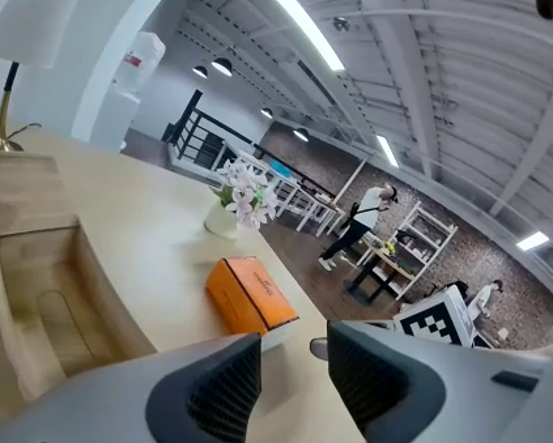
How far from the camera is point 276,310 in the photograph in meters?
0.29

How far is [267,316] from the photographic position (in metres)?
0.27

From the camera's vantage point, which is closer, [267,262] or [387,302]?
[267,262]

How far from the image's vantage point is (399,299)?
11.868ft

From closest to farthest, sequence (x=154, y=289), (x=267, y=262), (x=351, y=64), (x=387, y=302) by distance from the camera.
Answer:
(x=154, y=289) < (x=267, y=262) < (x=351, y=64) < (x=387, y=302)

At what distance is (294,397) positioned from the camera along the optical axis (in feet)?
0.77

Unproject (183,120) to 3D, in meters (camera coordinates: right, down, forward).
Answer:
(-1.754, -1.890, 3.353)

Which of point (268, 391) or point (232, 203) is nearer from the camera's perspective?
point (268, 391)

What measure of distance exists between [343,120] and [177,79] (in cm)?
401.3

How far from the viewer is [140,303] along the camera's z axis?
0.24m

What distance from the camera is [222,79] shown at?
14.086 ft

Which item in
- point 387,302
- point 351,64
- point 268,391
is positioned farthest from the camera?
point 387,302

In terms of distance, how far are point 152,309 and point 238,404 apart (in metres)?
0.23

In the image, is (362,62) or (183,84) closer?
(362,62)

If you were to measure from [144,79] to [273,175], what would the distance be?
2.39 metres

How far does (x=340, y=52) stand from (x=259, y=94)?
9.746 feet

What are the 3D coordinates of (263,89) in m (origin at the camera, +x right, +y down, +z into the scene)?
(-0.379, -3.422, 4.613)

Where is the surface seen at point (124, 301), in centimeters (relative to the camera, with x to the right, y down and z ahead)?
(-14.7, 7.5, 15.8)

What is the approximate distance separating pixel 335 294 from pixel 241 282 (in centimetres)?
244.7

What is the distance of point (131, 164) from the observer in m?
0.56

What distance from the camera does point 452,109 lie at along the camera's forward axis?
6.003 feet

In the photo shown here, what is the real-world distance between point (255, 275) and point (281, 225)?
3266 millimetres

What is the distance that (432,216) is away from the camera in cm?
348.0
